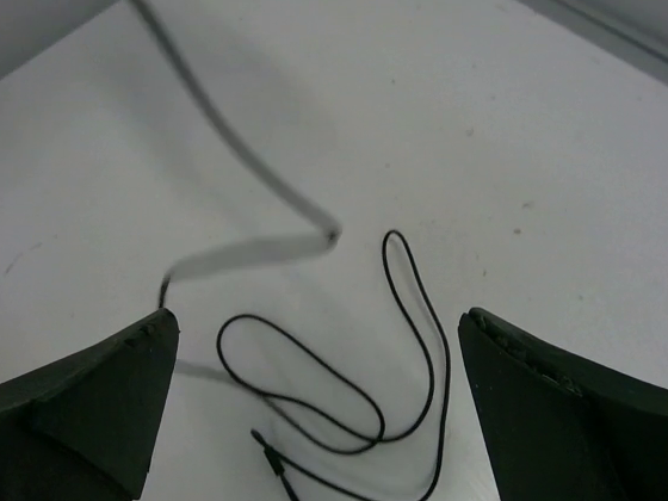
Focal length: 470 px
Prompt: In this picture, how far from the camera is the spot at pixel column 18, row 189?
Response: 48.9 cm

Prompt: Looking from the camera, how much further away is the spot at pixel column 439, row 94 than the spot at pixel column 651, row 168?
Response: 6.3 cm

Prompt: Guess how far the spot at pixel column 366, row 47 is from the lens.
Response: 49.5 cm

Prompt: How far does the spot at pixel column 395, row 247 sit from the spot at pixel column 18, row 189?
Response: 40.5 cm

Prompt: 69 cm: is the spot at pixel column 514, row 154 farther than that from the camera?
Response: No

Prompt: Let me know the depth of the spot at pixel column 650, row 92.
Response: 42.5 cm

